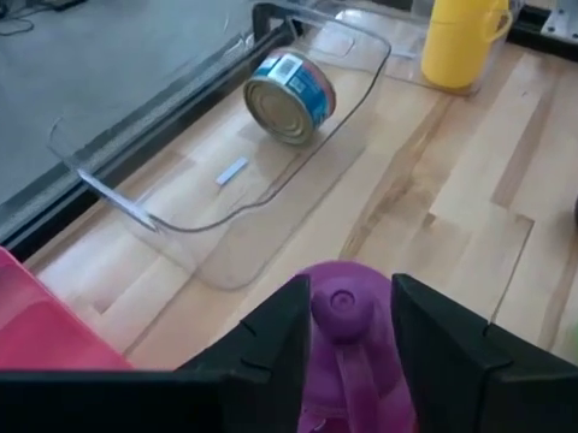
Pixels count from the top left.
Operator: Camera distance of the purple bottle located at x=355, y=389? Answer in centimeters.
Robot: It's roughly 10.4 cm from the lens.
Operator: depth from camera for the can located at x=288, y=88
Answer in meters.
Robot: Close to 0.345 m.
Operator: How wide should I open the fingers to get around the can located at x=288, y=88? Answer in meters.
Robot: Looks like 0.078 m.
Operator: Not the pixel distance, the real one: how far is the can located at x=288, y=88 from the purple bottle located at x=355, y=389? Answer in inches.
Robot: It's about 11.5 in.
